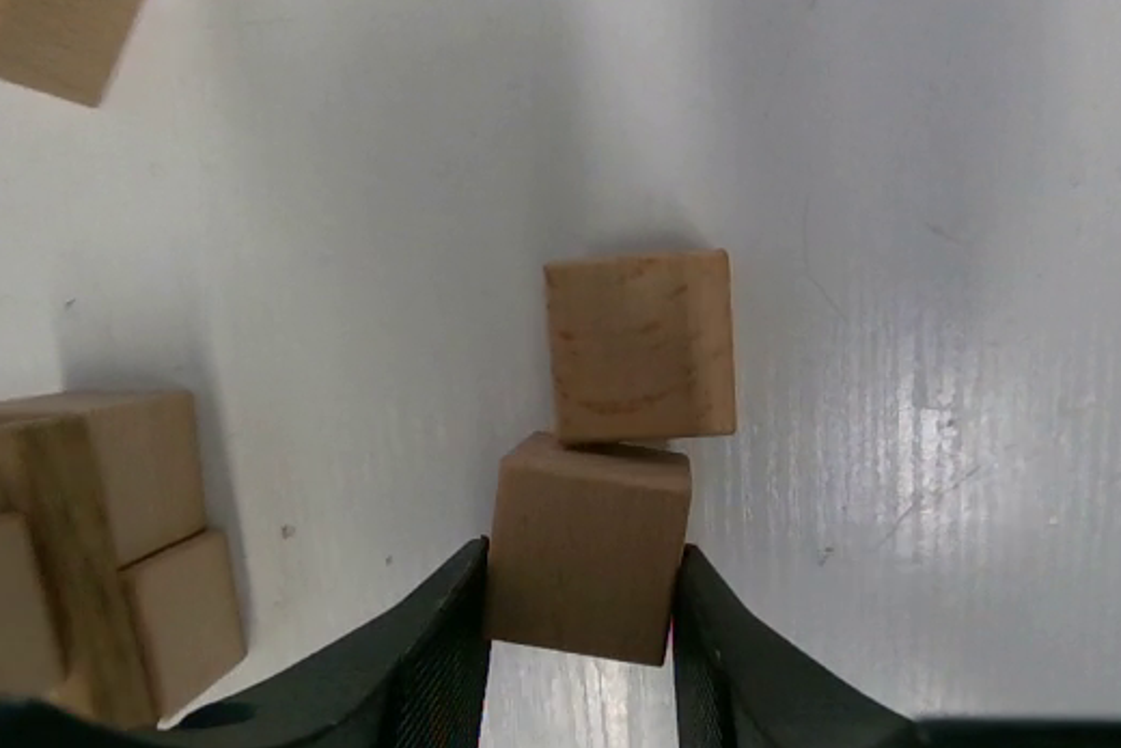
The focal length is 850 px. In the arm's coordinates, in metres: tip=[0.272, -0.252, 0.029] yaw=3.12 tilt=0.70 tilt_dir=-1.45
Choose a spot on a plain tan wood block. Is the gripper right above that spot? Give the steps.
Plain tan wood block: pixel (587, 548)
Spot straight below the gripper: (581, 560)
Error right in the image ≈ 0.003 m
Error up in the image ≈ 0.006 m
Image right, in the arm's axes = (cos(yaw), sin(yaw)) = (cos(3.12), sin(3.12)) = (-1.000, 0.022)
Image up, in the arm's axes = (-sin(yaw), cos(yaw)) = (-0.022, -1.000)
Move = error right × image right + error up × image up = 0.003 × (-1.000, 0.022) + 0.006 × (-0.022, -1.000) = (-0.003, -0.006) m
Target = tip + move = (0.272, -0.252) + (-0.003, -0.006) = (0.269, -0.258) m
Length of the move = √((-0.003)² + (-0.006)²) = 0.007 m
Lined up (within 0.02 m)? 0.007 < 0.02, so yes
